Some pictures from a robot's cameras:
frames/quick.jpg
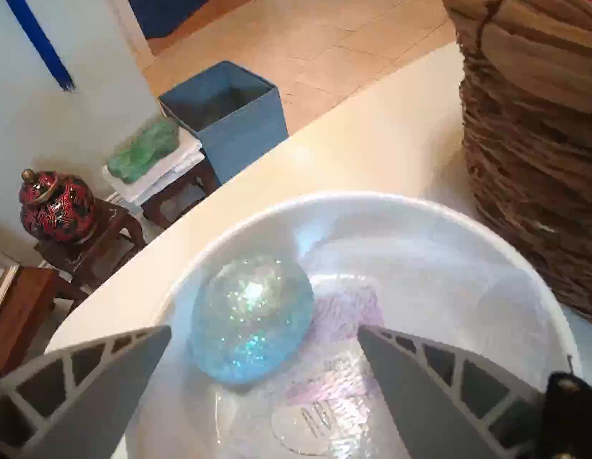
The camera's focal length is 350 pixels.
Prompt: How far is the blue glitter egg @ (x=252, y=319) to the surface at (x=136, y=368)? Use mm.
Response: 41

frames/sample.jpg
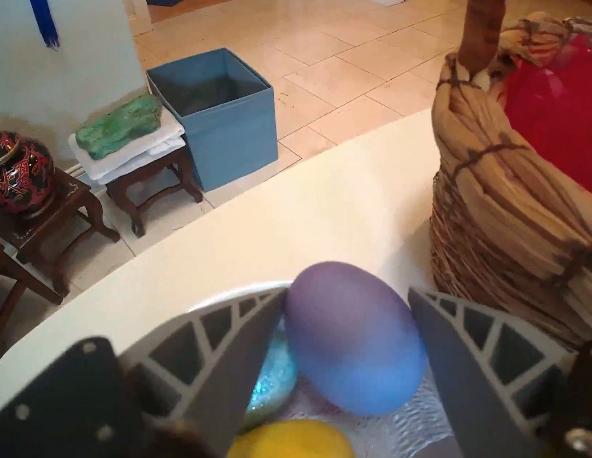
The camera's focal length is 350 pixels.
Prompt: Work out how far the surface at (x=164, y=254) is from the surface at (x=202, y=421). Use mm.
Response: 157

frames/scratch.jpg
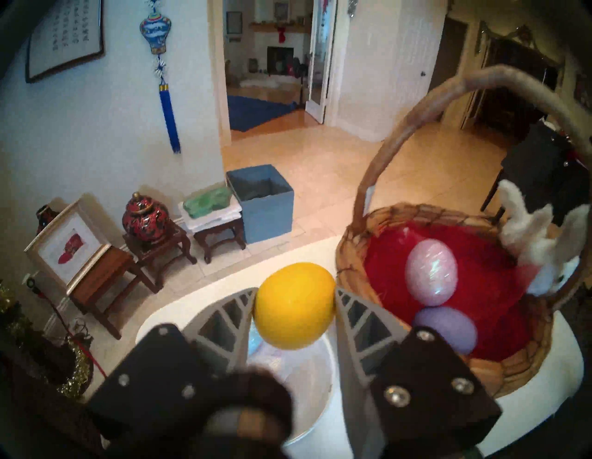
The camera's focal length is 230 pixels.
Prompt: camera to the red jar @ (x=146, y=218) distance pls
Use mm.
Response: 937

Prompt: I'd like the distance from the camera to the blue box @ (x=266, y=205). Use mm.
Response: 1279

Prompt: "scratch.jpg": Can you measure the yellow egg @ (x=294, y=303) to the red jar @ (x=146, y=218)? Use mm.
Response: 1073

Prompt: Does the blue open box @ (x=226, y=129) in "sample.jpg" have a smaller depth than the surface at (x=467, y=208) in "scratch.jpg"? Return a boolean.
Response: True

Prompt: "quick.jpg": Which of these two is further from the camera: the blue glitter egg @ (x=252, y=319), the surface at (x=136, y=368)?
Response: blue glitter egg @ (x=252, y=319)

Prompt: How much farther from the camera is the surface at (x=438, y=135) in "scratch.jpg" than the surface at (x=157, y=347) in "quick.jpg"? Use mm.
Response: 3318

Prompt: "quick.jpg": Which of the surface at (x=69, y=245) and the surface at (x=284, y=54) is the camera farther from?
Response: surface at (x=284, y=54)

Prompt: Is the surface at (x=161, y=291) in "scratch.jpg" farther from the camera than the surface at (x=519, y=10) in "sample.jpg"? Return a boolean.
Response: False

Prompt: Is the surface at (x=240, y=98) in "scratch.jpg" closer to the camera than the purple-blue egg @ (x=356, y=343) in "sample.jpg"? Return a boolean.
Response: False

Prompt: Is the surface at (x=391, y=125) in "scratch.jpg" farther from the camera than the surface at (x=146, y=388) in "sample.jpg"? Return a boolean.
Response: True

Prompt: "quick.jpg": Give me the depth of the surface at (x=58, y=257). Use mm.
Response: 965

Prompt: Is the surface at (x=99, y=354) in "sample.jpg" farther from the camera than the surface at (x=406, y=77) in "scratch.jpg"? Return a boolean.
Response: False

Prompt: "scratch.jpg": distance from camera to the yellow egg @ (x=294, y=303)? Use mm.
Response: 100

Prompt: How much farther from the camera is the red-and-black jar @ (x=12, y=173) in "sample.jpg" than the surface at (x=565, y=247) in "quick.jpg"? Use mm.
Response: 673

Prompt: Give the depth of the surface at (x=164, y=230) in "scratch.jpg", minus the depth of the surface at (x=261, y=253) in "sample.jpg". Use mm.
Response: 823

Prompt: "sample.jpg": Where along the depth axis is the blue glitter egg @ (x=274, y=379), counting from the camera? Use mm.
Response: 119

